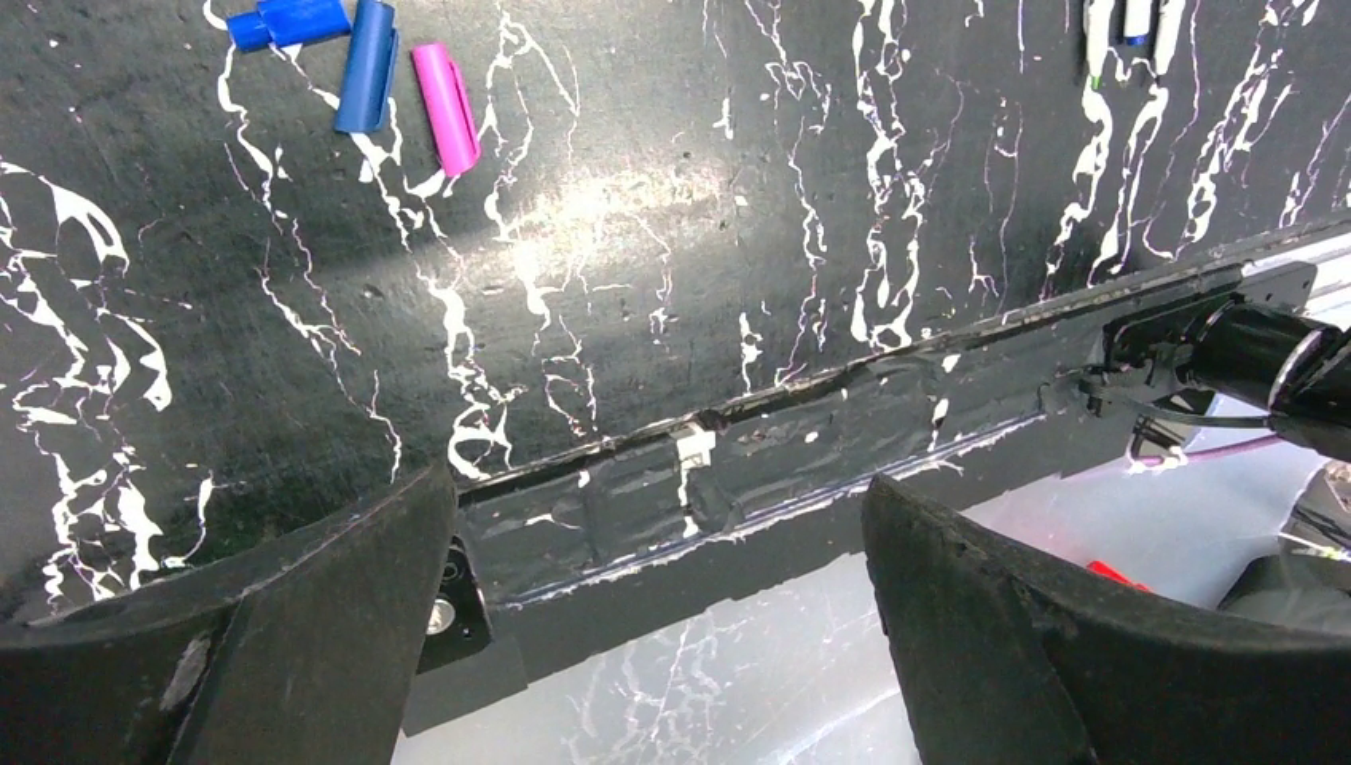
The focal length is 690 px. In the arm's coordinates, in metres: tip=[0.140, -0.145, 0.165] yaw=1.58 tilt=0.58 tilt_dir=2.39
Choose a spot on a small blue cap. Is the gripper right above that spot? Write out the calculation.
Small blue cap: pixel (368, 78)
Spot straight below the gripper: (505, 279)
Offset right in the image ≈ -0.038 m
Offset up in the image ≈ 0.075 m
Image right, in the arm's axes = (cos(yaw), sin(yaw)) = (cos(1.58), sin(1.58)) = (-0.009, 1.000)
Image up, in the arm's axes = (-sin(yaw), cos(yaw)) = (-1.000, -0.009)
Move = offset right × image right + offset up × image up = -0.038 × (-0.009, 1.000) + 0.075 × (-1.000, -0.009) = (-0.075, -0.039) m
Target = tip + move = (0.140, -0.145) + (-0.075, -0.039) = (0.065, -0.184) m
Length of the move = √((-0.075)² + (-0.039)²) = 0.085 m
Lined up (within 0.02 m)? 0.085 ≥ 0.02, so no
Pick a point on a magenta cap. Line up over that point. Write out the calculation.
Magenta cap: pixel (438, 72)
Spot straight below the gripper: (505, 279)
Offset right in the image ≈ -0.016 m
Offset up in the image ≈ 0.077 m
Image right, in the arm's axes = (cos(yaw), sin(yaw)) = (cos(1.58), sin(1.58)) = (-0.009, 1.000)
Image up, in the arm's axes = (-sin(yaw), cos(yaw)) = (-1.000, -0.009)
Move = offset right × image right + offset up × image up = -0.016 × (-0.009, 1.000) + 0.077 × (-1.000, -0.009) = (-0.077, -0.017) m
Target = tip + move = (0.140, -0.145) + (-0.077, -0.017) = (0.063, -0.162) m
Length of the move = √((-0.077)² + (-0.017)²) = 0.079 m
Lined up to begin with (within 0.02 m)? 0.079 ≥ 0.02, so no
